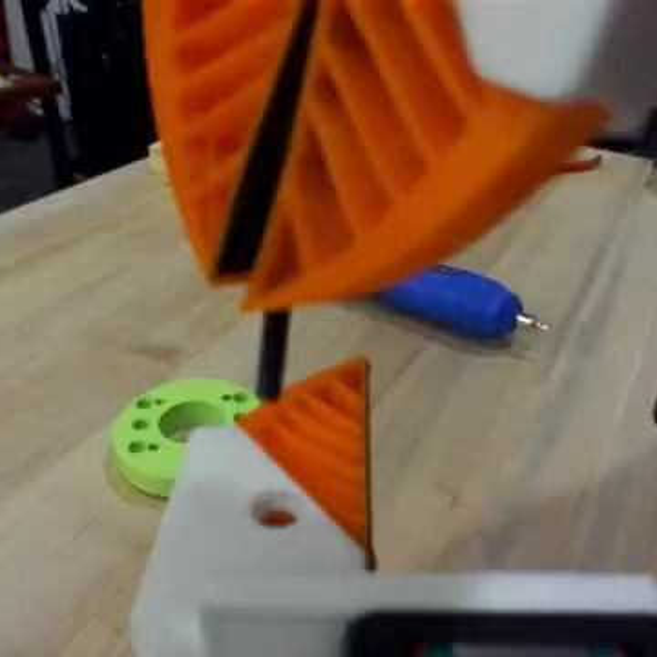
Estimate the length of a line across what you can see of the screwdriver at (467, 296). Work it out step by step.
True span: about 4.5 cm
Edges: (455, 331), (476, 274)
Apparent span = sqrt((476 - 455)^2 + (331 - 274)^2) = 61 px
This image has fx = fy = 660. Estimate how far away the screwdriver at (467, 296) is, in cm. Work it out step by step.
Depth = focal length * true span / apparent span = 660 * 4.5 / 61 = 48.7 cm
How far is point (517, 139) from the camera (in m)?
0.094
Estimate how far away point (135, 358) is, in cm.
47.3
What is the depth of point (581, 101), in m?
0.088
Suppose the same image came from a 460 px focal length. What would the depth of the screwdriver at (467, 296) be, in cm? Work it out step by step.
Depth = focal length * true span / apparent span = 460 * 4.5 / 61 = 33.9 cm
